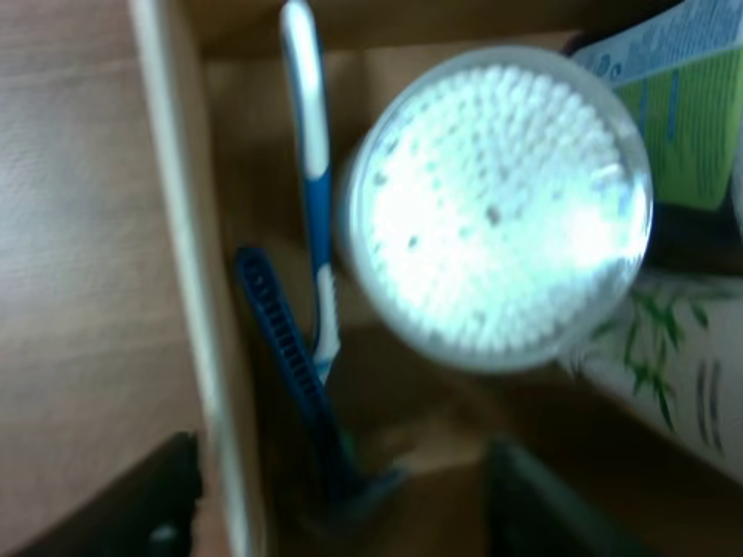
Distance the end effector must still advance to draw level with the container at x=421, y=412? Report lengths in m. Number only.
0.101
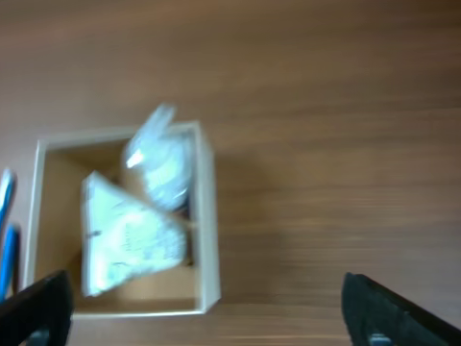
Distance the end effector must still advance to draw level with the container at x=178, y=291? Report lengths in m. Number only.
0.220
